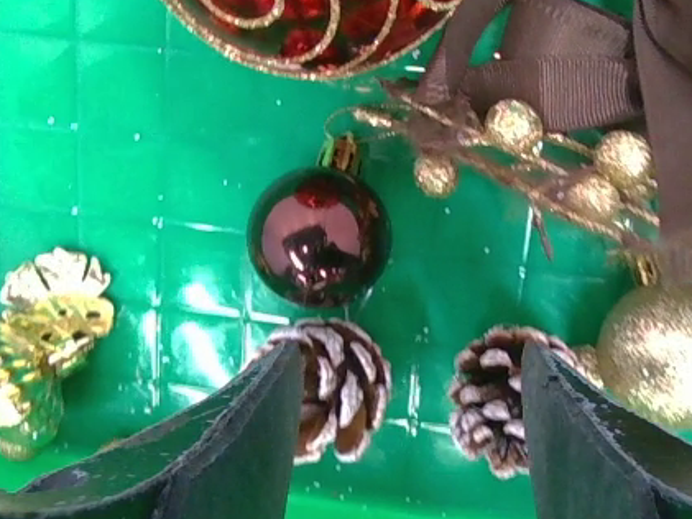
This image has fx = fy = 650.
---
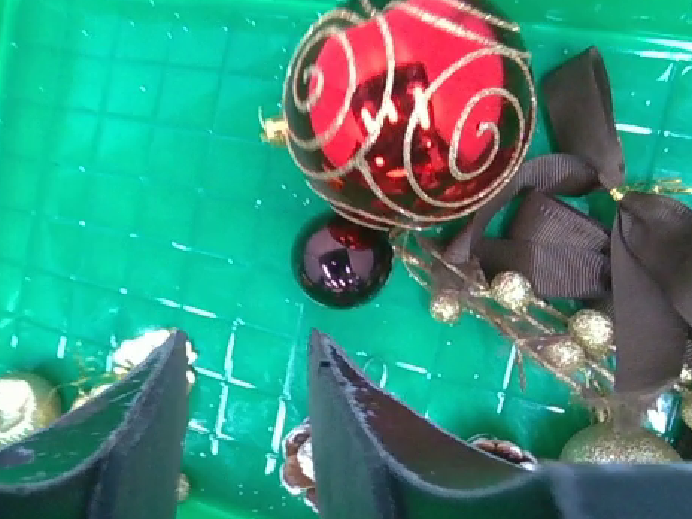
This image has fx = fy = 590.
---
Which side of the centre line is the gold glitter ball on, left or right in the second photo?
Left.

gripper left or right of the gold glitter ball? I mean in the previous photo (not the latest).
Left.

